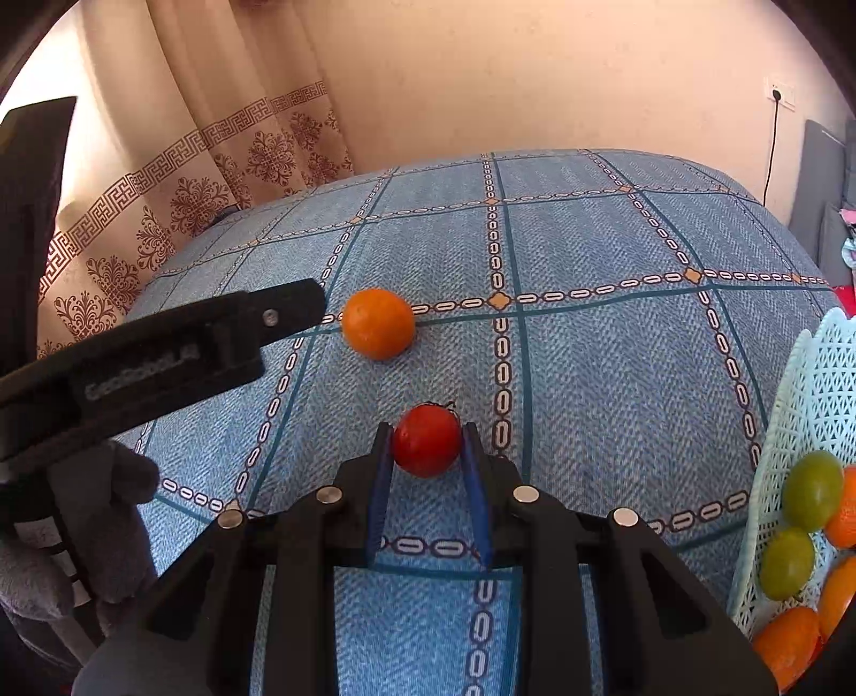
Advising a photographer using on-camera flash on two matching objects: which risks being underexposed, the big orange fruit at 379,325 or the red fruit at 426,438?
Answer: the big orange fruit
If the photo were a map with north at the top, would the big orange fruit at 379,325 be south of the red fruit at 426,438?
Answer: no
